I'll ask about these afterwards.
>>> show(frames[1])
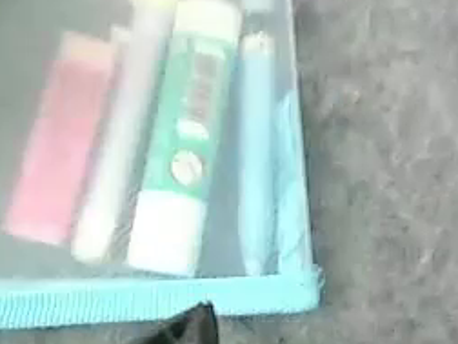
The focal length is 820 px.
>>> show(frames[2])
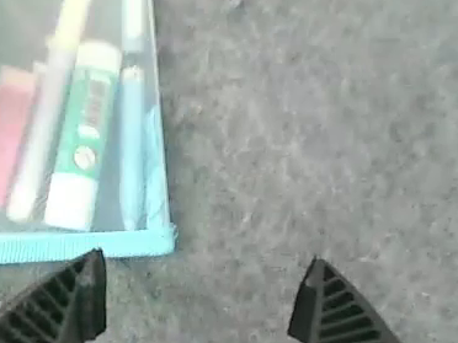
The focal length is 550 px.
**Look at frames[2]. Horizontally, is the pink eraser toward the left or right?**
Left

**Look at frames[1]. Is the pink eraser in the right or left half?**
Left

